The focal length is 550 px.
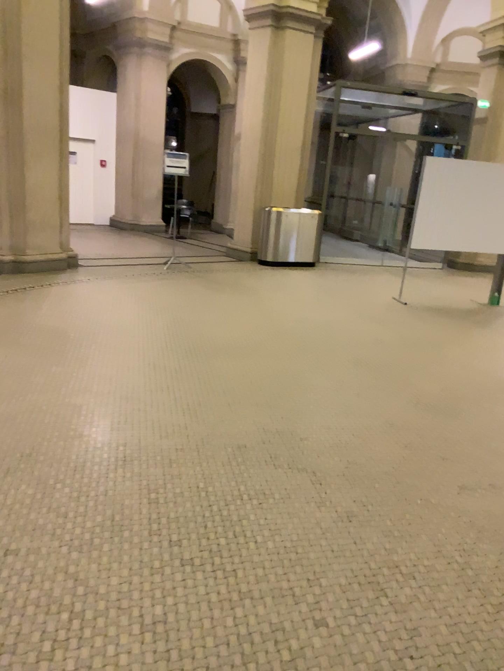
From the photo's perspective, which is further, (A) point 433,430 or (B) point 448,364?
(B) point 448,364

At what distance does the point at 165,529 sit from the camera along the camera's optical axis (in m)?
2.35

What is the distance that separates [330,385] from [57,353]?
2.13m

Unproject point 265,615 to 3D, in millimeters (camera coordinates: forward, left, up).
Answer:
(1931, -49, -1004)

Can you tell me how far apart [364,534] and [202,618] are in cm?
86

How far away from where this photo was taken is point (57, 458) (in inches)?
111

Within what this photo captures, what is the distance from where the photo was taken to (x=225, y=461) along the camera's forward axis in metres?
2.96

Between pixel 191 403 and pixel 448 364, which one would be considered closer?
pixel 191 403

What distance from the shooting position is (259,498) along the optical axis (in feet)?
8.71

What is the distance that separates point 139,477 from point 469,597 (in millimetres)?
1542

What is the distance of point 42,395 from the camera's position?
355 centimetres

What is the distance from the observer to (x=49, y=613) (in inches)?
73.3

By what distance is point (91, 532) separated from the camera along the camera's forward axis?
2.29 m

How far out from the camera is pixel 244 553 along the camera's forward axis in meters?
2.24

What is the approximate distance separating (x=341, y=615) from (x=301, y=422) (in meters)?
1.61

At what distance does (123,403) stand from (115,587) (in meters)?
1.63

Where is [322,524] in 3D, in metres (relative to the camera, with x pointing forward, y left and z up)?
(2.49, -0.32, -0.88)

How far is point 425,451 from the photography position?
10.8 feet

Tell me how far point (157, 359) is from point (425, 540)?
8.40ft

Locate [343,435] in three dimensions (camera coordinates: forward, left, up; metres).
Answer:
(3.40, -0.57, -0.66)
